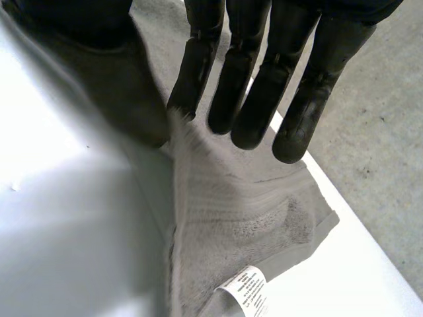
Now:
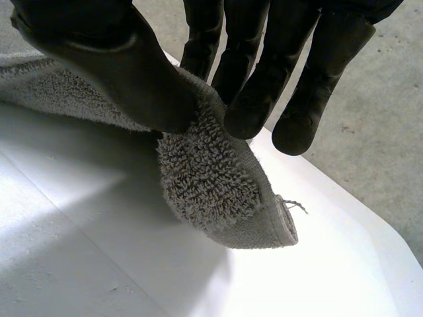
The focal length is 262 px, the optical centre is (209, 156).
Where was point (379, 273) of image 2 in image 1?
out of view
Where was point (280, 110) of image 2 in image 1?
[378, 202]
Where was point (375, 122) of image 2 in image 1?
out of view
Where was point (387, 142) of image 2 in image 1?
out of view
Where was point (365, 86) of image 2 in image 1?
out of view
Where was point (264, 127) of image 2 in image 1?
[354, 213]
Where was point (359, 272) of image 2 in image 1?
out of view
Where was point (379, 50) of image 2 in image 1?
out of view
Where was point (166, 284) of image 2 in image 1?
out of view
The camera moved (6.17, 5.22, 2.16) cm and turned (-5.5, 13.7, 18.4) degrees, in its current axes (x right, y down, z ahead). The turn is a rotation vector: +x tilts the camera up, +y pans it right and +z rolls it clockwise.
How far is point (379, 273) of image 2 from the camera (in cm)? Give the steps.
In image 1: out of view, so can't triangulate
Depth: about 32.4 cm
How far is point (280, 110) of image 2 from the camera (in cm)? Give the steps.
In image 1: (378, 202)
Lens distortion: small
Without the rotation = (378, 202) rotated by (5.5, -13.7, -18.4) degrees = (302, 133)
Parallax in y = 133 - 110 = 23 px
Pixels from centre = 133 - 156 = -23 px
Depth = (focal length * move down - pixels from centre * move ahead) / parallax = (262 * 5.22 - (-23) * 2.16) / 23 = (1367.64 - (-49.68)) / 23 = 1417.32 / 23 = 61.6 cm
